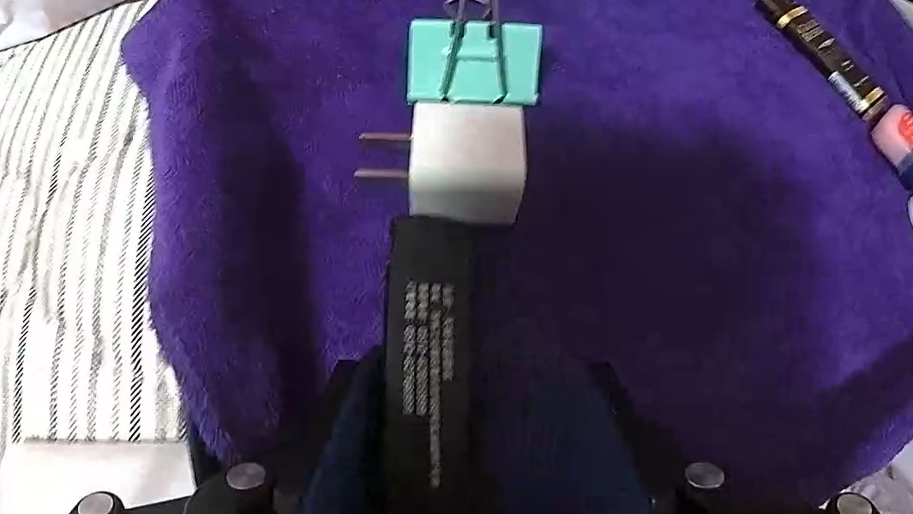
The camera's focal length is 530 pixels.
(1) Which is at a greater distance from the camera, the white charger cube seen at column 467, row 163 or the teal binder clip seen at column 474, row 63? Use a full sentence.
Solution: From the camera's viewpoint, the farther of the white charger cube seen at column 467, row 163 and the teal binder clip seen at column 474, row 63 is the teal binder clip.
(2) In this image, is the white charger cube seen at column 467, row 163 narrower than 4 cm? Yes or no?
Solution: Yes.
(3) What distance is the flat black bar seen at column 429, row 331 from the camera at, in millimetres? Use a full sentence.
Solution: Along the camera's viewing axis, the flat black bar seen at column 429, row 331 is 123 mm out.
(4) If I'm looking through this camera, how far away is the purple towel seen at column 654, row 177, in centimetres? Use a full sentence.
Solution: The z-distance from the camera to the purple towel seen at column 654, row 177 is 16.3 cm.
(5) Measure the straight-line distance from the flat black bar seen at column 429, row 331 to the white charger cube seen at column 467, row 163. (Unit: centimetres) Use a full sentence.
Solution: The segment joining the flat black bar seen at column 429, row 331 and the white charger cube seen at column 467, row 163 has a length of 4.2 cm.
